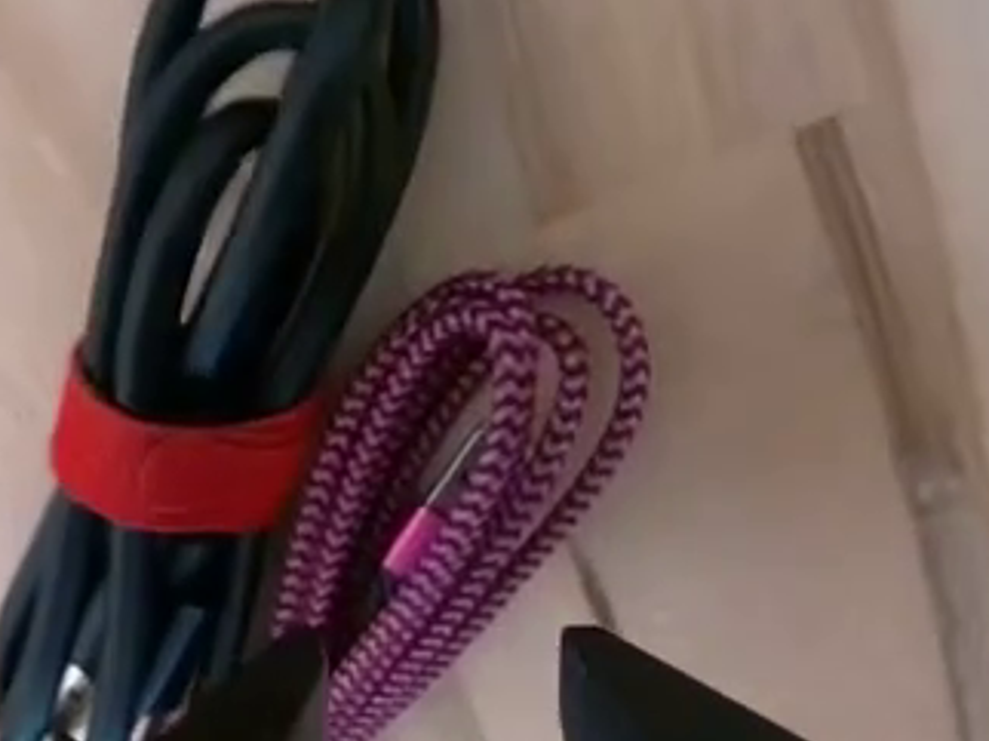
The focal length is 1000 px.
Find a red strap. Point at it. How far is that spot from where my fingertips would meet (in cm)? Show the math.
Where the fingertips would meet: at (453, 678), depth ≈ 11.0 cm
Red strap: at (176, 447), depth ≈ 10.8 cm
Ahead = object depth - fingertip depth = 10.8 - 11.0 = -0.2 cm
Right of the fingertips ≈ -3.0 cm
Down from the fingertips ≈ -2.5 cm
Total distance = √(ahead² + right² + down²) = √((-0.2)² + (-3.0)² + (-2.5)²) = 3.9 cm
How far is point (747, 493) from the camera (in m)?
0.118
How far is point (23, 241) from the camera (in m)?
0.133
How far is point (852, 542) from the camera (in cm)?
11.6
